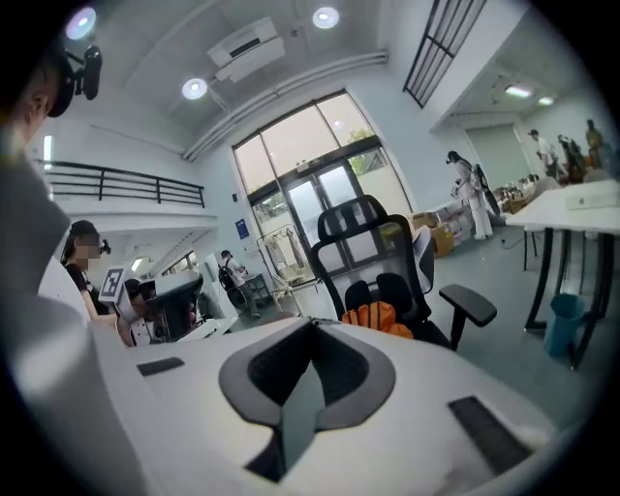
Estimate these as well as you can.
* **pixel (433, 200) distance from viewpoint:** 245.3 cm.
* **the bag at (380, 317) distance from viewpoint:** 48.8 cm.
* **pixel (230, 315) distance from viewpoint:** 324.3 cm.
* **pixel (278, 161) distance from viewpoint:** 338.5 cm.
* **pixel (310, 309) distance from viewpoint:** 227.0 cm.
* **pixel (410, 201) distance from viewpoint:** 276.4 cm.
